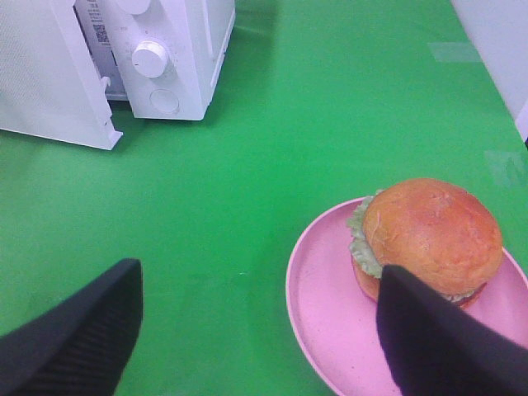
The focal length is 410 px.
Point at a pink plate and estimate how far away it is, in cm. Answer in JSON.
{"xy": [332, 317], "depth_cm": 36.1}
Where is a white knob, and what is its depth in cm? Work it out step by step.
Pixel: (149, 57)
Opposite edges: (142, 74), (158, 42)
Apparent span = √((158 - 142)² + (74 - 42)²) = 36 px
Physical span ≈ 3.9 cm
Distance from the camera = focal length × physical span / apparent span = 410 × 3.9 / 36 = 44.4 cm
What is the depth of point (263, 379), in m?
0.33
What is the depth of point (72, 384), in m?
0.08
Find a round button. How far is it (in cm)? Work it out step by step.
Pixel: (163, 99)
Opposite edges: (150, 101), (178, 101)
Apparent span = 178 - 150 = 28 px
Physical span ≈ 3.4 cm
Distance from the camera = focal length × physical span / apparent span = 410 × 3.4 / 28 = 49.8 cm
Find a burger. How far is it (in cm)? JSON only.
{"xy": [424, 226], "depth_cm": 30.4}
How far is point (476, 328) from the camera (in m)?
0.09
